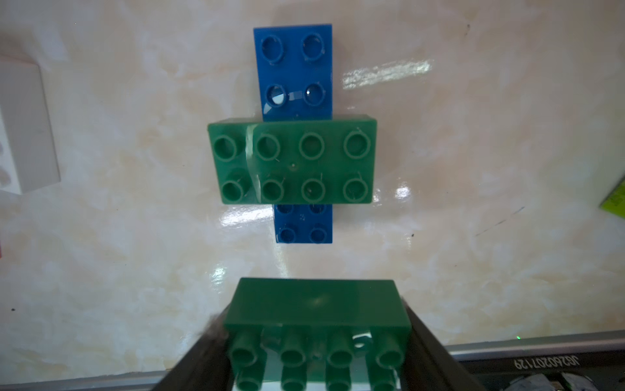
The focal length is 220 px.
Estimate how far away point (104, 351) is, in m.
0.195
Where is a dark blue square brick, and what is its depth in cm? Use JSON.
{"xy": [294, 49], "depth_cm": 9.0}
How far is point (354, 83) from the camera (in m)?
0.110
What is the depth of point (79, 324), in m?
0.184
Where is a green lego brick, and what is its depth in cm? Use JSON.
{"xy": [285, 162], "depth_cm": 8.3}
